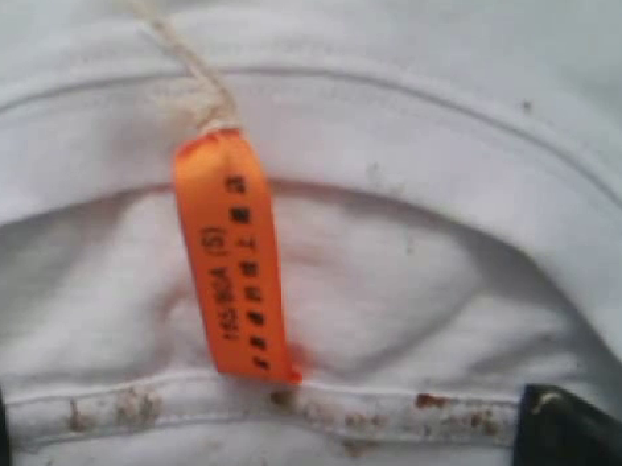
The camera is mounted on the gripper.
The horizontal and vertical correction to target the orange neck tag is 1 centimetre left and 4 centimetres up.
